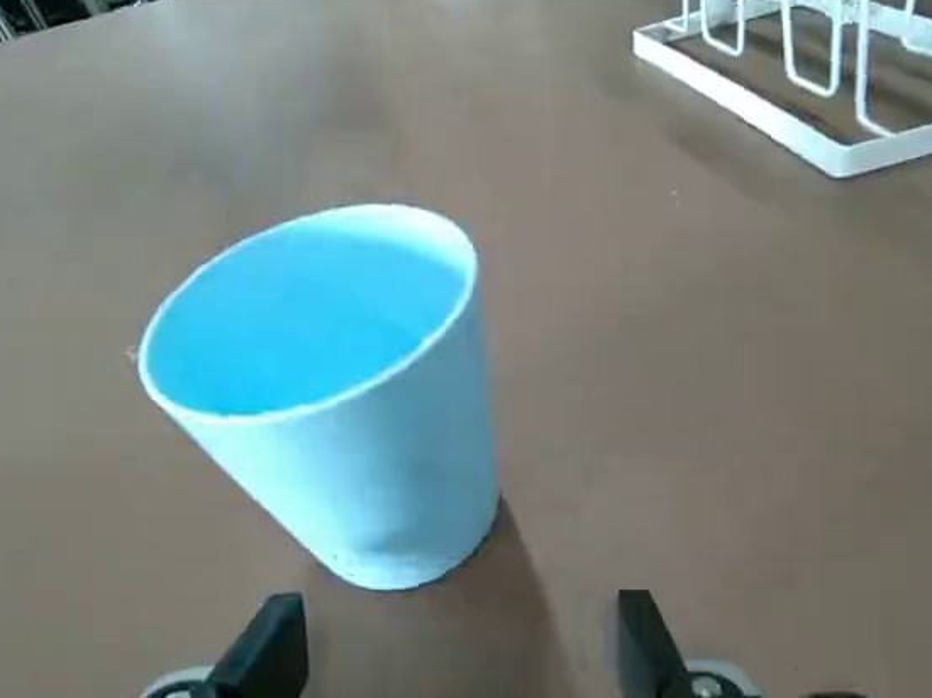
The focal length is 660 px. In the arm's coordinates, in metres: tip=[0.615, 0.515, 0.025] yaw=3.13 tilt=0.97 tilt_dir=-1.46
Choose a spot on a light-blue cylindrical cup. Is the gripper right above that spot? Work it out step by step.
Light-blue cylindrical cup: at (356, 407)
Spot straight below the gripper: (480, 639)
Error right in the image ≈ -0.007 m
Error up in the image ≈ 0.007 m
Image right, in the arm's axes = (cos(yaw), sin(yaw)) = (cos(3.13), sin(3.13)) = (-1.000, 0.012)
Image up, in the arm's axes = (-sin(yaw), cos(yaw)) = (-0.012, -1.000)
Move = error right × image right + error up × image up = -0.007 × (-1.000, 0.012) + 0.007 × (-0.012, -1.000) = (0.007, -0.007) m
Target = tip + move = (0.615, 0.515) + (0.007, -0.007) = (0.622, 0.508) m
Length of the move = √(0.007² + (-0.007)²) = 0.010 m
Lined up (within 0.02 m)? 0.010 < 0.02, so yes
